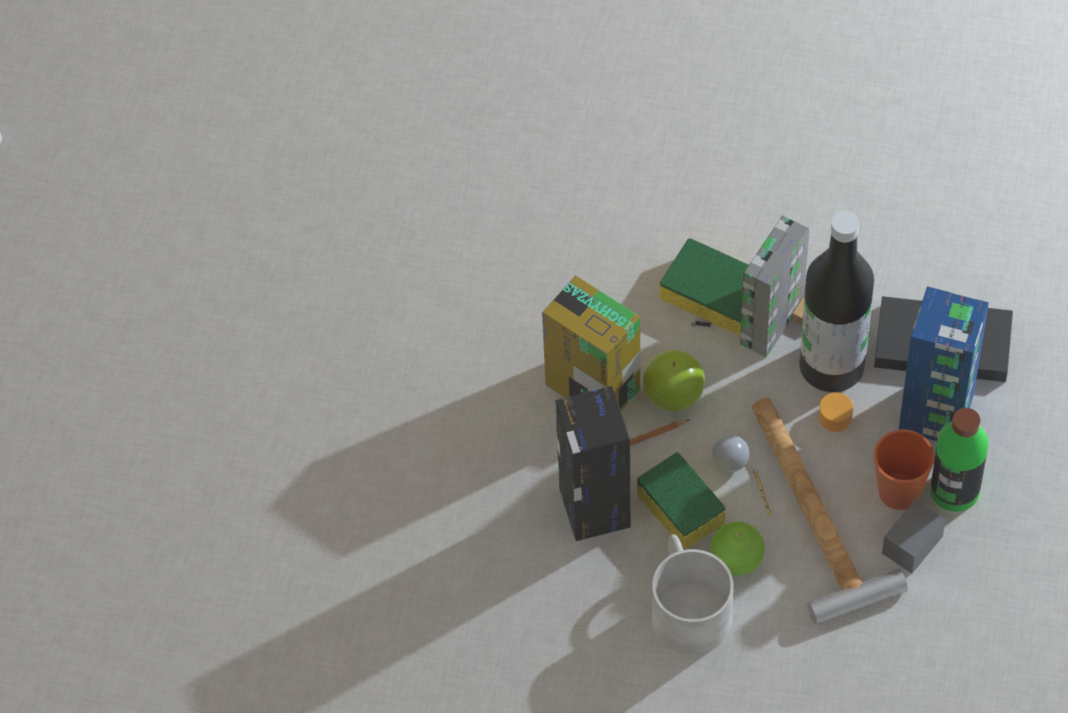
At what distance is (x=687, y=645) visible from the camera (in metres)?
3.693

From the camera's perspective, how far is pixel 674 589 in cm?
374.8

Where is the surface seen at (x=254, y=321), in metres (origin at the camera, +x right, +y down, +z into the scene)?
(-0.328, -0.042, 3.950)

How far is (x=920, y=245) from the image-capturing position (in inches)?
156.57

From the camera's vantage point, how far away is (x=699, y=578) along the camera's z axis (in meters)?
3.737

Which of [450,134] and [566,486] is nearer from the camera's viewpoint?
[566,486]

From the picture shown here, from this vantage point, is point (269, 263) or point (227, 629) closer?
point (227, 629)

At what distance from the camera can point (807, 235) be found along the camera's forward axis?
12.507ft

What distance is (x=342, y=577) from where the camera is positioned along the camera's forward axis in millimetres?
3773

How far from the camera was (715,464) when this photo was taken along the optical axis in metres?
3.812

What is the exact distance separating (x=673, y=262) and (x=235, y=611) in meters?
0.660

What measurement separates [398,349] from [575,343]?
0.867 ft

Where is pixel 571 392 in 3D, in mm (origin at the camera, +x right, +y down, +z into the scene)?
(43, 42, 3862)

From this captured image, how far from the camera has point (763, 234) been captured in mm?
3992

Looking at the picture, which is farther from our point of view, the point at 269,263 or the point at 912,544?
the point at 269,263

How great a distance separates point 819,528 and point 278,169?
2.666 ft

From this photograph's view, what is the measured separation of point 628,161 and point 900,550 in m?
0.625
